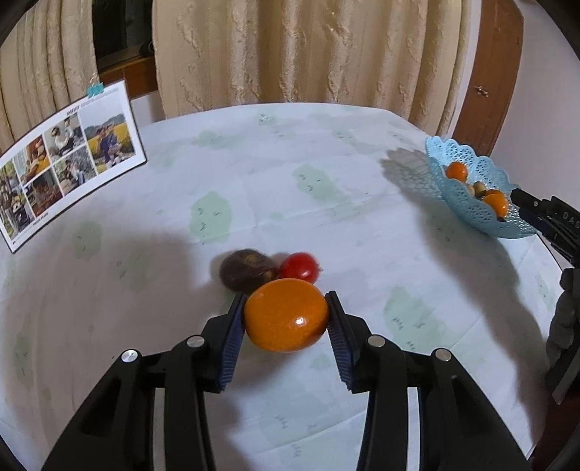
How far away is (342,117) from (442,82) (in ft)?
2.256

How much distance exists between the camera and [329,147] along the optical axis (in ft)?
1.071

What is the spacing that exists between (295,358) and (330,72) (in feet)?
2.319

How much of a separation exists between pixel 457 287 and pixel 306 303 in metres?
0.169

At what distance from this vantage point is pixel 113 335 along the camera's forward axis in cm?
12.4

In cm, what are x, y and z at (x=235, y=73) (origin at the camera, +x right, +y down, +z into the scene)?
(-13.0, -39.6, 44.8)

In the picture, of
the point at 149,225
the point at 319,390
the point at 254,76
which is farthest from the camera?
the point at 254,76

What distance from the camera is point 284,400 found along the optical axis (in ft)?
0.373

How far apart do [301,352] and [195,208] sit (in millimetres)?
171

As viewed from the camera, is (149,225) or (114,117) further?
(114,117)

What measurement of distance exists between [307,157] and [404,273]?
0.197m

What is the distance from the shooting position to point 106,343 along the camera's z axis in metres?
0.118

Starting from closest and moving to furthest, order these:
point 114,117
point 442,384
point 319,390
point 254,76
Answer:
1. point 442,384
2. point 319,390
3. point 114,117
4. point 254,76

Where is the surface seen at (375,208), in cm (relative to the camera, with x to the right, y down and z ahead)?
(9.3, -2.9, 23.6)

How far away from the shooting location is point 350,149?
0.328 meters

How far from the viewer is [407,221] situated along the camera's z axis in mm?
225

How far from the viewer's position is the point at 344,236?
20.6cm

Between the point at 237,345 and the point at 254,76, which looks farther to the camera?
the point at 254,76

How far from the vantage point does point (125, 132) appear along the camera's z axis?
24.6cm

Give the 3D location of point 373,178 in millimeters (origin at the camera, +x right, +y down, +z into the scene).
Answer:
(107, -73, 277)

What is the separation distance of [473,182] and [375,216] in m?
0.228

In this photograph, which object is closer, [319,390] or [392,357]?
[392,357]

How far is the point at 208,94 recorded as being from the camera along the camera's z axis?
51.7cm
